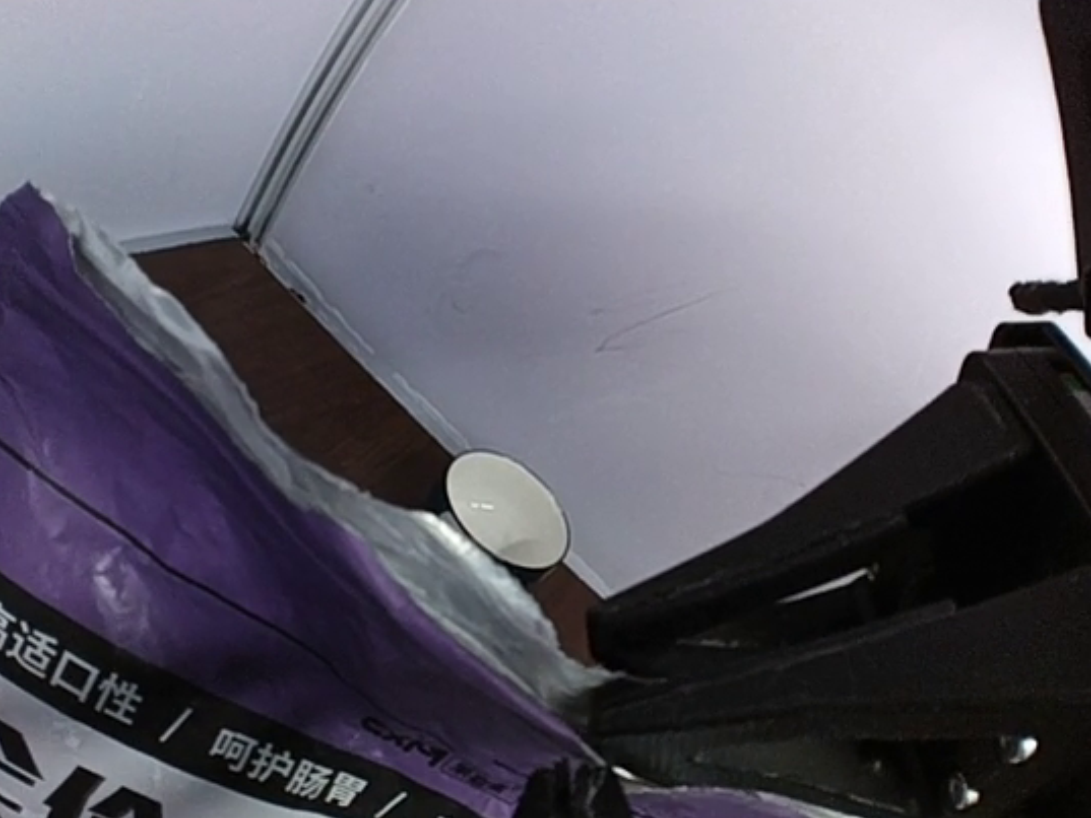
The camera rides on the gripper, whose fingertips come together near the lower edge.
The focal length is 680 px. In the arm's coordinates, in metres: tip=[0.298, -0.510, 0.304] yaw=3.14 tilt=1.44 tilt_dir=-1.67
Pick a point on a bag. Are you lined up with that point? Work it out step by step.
Bag: pixel (206, 676)
Where the gripper would land if lowered vertically: (571, 798)
Gap right in the picture ≈ -0.055 m
Gap up in the picture ≈ 0.016 m
Picture right, in the arm's axes = (cos(yaw), sin(yaw)) = (cos(3.14), sin(3.14)) = (-1.000, 0.002)
Picture up, in the arm's axes = (-sin(yaw), cos(yaw)) = (-0.002, -1.000)
Move = gap right × picture right + gap up × picture up = -0.055 × (-1.000, 0.002) + 0.016 × (-0.002, -1.000) = (0.055, -0.016) m
New position = tip + move = (0.298, -0.510) + (0.055, -0.016) = (0.353, -0.526) m
Distance to move = √(0.055² + (-0.016)²) = 0.057 m
Lined up (within 0.02 m)? 0.057 ≥ 0.02, so no
